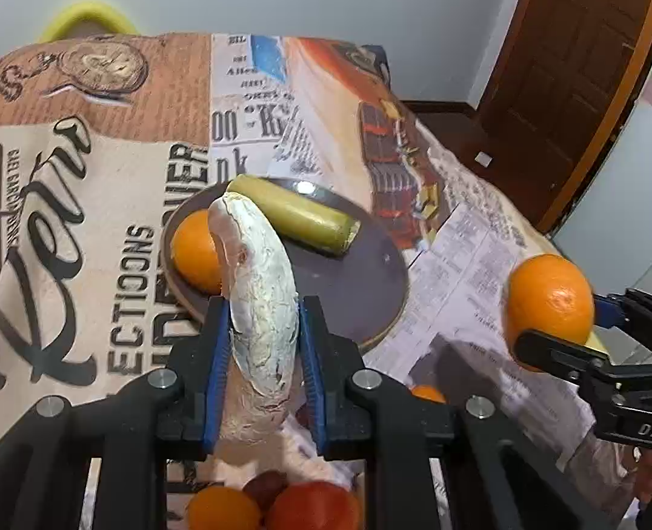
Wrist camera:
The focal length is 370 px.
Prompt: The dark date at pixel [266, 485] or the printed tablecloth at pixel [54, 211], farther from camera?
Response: printed tablecloth

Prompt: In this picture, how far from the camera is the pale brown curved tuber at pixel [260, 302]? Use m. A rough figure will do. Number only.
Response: 0.11

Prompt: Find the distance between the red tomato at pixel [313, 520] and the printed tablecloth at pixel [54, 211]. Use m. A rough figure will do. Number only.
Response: 0.29

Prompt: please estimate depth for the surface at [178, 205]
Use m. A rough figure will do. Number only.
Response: 0.31

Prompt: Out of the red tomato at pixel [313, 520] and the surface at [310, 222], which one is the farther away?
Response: surface at [310, 222]

